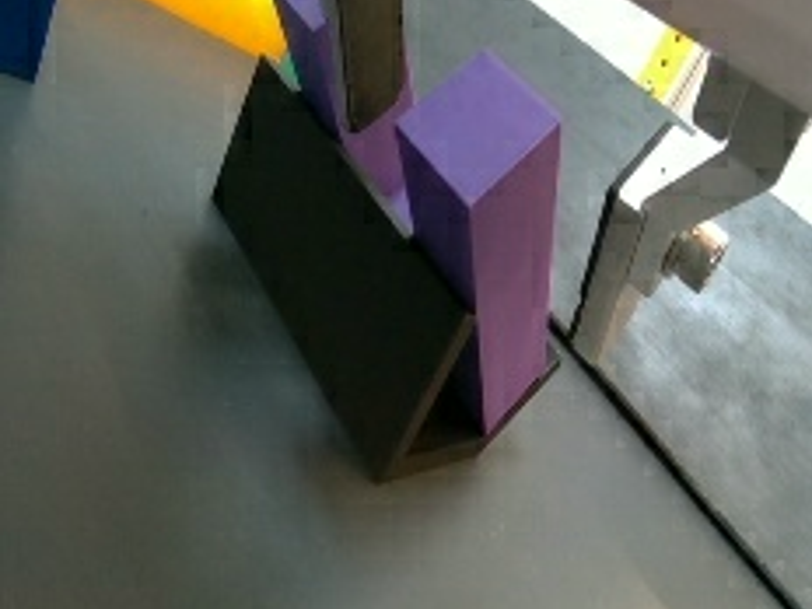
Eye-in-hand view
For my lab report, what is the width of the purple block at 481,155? 3.6 centimeters wide.
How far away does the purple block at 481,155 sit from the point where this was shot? 13.1 centimeters.
